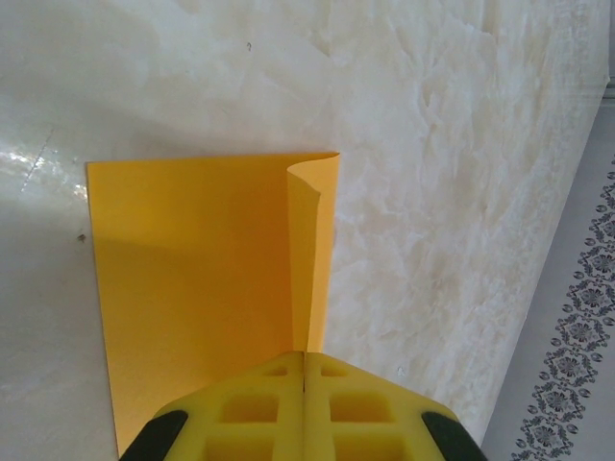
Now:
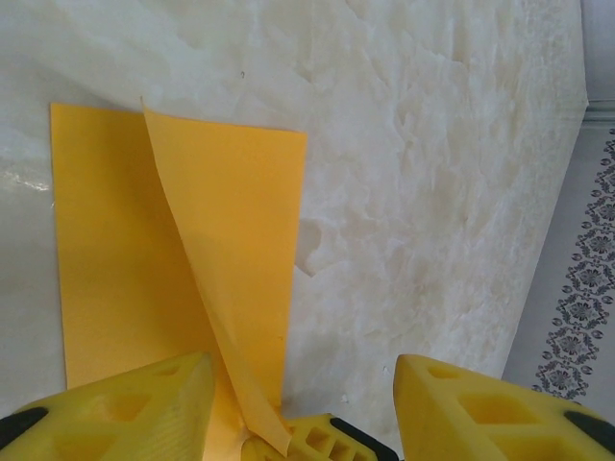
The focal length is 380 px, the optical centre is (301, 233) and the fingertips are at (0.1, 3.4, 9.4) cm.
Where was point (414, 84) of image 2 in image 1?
[441, 59]
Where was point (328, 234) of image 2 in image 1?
[345, 232]
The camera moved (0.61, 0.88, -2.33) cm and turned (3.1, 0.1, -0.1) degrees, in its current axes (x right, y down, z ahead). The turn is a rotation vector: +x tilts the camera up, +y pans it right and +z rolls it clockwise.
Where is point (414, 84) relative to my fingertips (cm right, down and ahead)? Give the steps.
In image 1: (441, 59)
Lens distortion: small
With the camera's turn undone = (441, 59) rotated by (-3.1, -0.1, 0.1) degrees = (437, 84)
Parallax in x = 437 − 414 = 23 px
Pixels from centre = 437 − 301 = 136 px
Depth = (focal length × move right − pixels from centre × move ahead) ÷ parallax = (380 × 0.61 − 136 × (-2.33)) ÷ 23 = (231.8 − (-316.88)) ÷ 23 = 548.68 ÷ 23 = 23.9 cm
Right of the camera ≈ 7.2 cm
Down from the camera ≈ -9.5 cm
Offset = (right, down, depth) − fingertips = (7.2, -9.5, 23.9) − (0.1, 3.4, 9.4) = (7.1, -12.9, 14.5) cm
Would closing now pinch that exact spot? no
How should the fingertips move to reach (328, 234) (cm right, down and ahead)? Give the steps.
In image 1: (345, 232)
Lens distortion: small
With the camera's turn undone = (345, 232) rotated by (-3.1, -0.1, 0.1) degrees = (344, 253)
Parallax in y = 253 − 234 = 19 px
Pixels from centre = 253 − 233 = 20 px
Depth = (focal length × move down − pixels from centre × move ahead) ÷ parallax = (380 × 0.88 − 20 × (-2.33)) ÷ 19 = (334.4 − (-46.6)) ÷ 19 = 381 ÷ 19 = 20.1 cm
Right of the camera = (x − centre x) × depth ÷ focal length = (328 − 301) × 20.1 ÷ 380 = 1.4 cm
Down from the camera = (y − centre y) × depth ÷ focal length = (234 − 233) × 20.1 ÷ 380 = 0.1 cm
Offset = (right, down, depth) − fingertips = (1.4, 0.1, 20.1) − (0.1, 3.4, 9.4) = (1.3, -3.3, 10.7) cm
Would closing now pinch that exact spot? no
